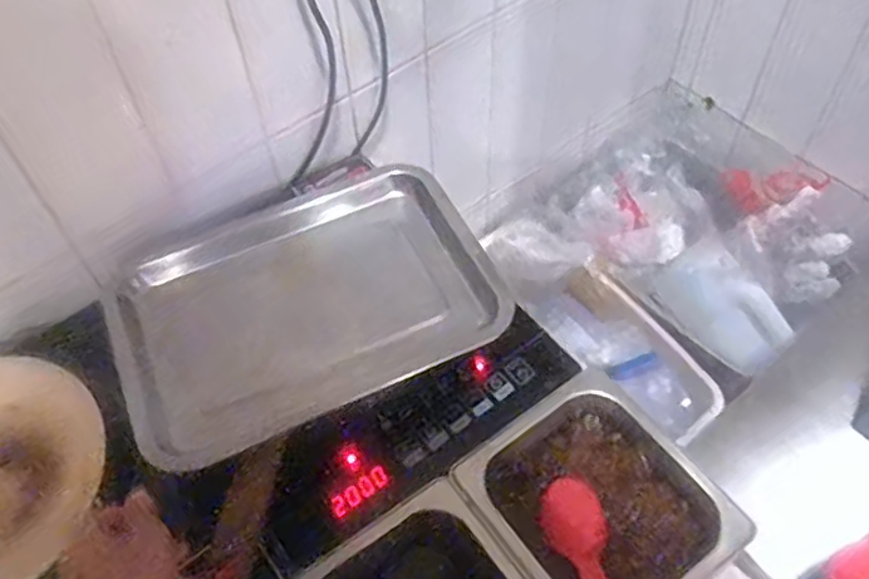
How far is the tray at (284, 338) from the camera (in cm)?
65.2
